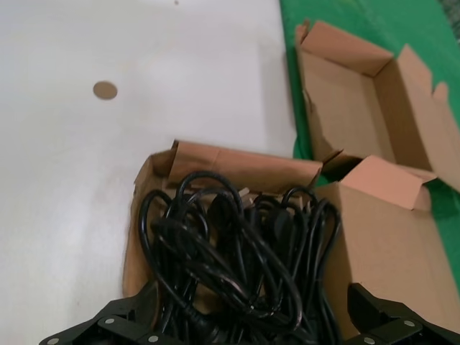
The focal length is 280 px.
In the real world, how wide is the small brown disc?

Approximately 0.026 meters.

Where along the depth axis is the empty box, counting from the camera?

Somewhere near 0.471 meters.

